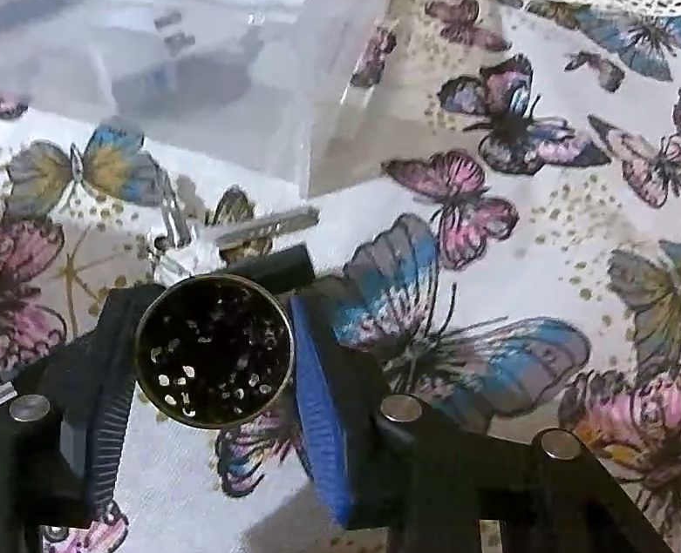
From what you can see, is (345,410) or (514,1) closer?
(345,410)

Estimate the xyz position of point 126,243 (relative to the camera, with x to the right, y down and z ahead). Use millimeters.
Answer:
(-75, -11, 180)

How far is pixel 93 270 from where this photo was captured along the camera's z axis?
172mm

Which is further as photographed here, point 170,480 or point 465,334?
point 465,334

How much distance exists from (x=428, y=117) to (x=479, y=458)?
17.7 cm

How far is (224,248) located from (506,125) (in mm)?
134

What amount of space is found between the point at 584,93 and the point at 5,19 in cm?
26.8

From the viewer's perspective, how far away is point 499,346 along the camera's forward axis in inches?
6.35

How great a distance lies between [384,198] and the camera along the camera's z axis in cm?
19.9

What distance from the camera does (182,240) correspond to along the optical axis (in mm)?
181

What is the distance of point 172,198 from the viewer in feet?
0.63

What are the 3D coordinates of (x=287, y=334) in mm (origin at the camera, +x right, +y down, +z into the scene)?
(-11, 12, 111)

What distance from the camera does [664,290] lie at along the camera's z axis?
17.1cm

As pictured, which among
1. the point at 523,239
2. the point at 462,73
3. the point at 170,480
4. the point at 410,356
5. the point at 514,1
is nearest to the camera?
the point at 170,480

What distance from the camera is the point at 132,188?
0.19m

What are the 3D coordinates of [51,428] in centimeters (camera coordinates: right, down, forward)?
(-4.1, 2.4, 6.9)

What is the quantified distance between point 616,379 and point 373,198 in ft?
0.36

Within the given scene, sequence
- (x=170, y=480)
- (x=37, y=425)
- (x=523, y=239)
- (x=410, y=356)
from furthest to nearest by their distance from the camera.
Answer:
(x=523, y=239) → (x=410, y=356) → (x=170, y=480) → (x=37, y=425)

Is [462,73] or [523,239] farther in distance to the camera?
[462,73]

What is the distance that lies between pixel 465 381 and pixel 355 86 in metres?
0.14

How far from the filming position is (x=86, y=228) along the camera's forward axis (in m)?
0.18

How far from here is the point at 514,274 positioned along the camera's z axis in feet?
0.59

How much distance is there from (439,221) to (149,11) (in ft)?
0.41
